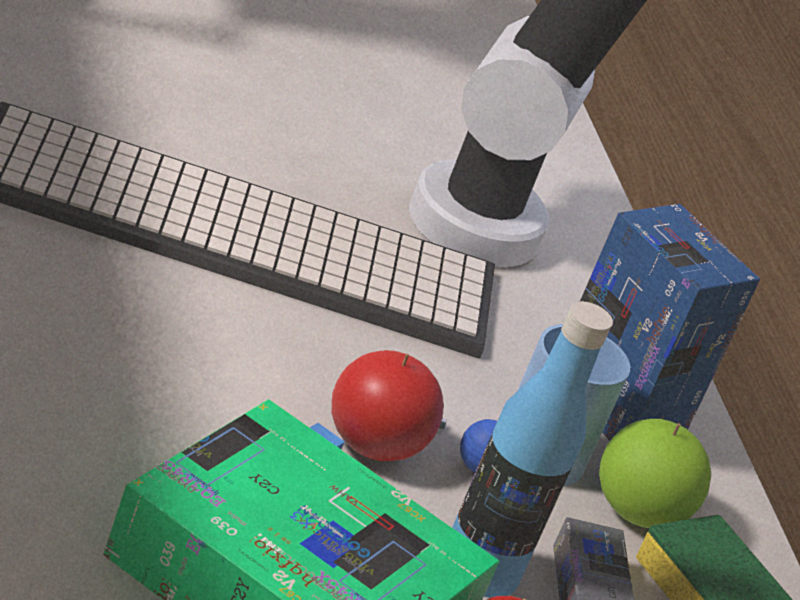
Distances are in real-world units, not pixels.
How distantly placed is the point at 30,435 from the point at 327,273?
0.35 m

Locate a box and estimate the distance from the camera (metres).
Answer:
[667, 310], 1.901 metres

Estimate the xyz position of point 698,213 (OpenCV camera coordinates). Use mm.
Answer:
(464, -134, 3883)

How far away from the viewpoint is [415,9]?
8.107 feet

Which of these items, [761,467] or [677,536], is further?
[761,467]

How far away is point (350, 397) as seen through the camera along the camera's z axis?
5.959ft

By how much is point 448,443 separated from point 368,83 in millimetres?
525

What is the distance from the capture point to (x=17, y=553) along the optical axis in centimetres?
165.0

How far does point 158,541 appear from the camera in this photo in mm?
1640

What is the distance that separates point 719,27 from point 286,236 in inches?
100.67

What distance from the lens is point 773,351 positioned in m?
3.62

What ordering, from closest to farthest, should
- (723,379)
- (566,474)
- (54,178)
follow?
(566,474)
(54,178)
(723,379)

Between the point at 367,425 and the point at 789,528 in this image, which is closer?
the point at 367,425

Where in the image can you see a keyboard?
(243, 231)

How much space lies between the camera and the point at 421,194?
2126 mm

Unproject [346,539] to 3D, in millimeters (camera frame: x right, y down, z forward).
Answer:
(-36, 159, 1664)

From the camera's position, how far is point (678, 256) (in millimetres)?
1902

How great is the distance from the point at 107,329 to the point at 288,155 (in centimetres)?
34.6

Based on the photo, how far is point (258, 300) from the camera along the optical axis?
197.5 cm
